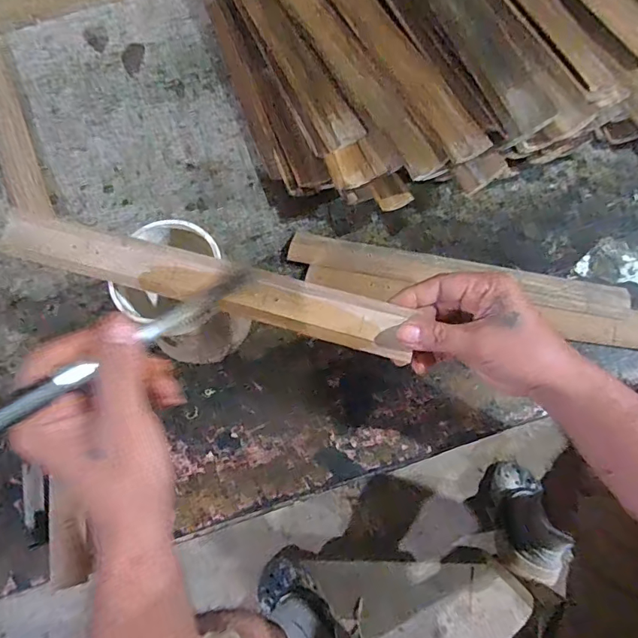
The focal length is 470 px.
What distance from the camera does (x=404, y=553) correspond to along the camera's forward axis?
0.87 metres

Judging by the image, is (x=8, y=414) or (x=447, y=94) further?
(x=447, y=94)

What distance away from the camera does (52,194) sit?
587 mm

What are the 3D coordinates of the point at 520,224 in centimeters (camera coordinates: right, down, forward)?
(22.6, -10.5, 52.2)

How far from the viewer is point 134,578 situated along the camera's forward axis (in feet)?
0.89

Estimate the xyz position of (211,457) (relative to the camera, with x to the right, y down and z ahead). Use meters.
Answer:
(-0.103, 0.133, 0.444)

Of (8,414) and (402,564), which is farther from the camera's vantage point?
(402,564)

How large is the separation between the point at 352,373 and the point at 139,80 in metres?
0.50

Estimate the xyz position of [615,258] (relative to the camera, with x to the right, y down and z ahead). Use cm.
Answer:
(31.9, -6.5, 49.5)

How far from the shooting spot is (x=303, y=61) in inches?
21.40

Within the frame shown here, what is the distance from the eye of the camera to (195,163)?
594mm

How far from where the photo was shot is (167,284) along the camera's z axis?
0.38m

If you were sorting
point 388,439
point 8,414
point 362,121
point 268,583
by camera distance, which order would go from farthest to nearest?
point 268,583 > point 362,121 > point 388,439 > point 8,414

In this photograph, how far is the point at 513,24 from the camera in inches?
17.84

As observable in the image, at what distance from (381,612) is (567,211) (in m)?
0.76

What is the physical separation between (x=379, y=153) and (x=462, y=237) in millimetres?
130

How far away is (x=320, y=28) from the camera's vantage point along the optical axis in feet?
1.79

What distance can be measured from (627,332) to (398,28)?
39.4cm

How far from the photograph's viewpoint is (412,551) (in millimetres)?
871

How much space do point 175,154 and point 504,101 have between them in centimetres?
38.8

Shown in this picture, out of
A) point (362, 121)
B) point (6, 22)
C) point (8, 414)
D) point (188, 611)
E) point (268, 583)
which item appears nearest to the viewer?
point (8, 414)

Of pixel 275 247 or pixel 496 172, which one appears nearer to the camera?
pixel 496 172

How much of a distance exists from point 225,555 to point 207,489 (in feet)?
1.82
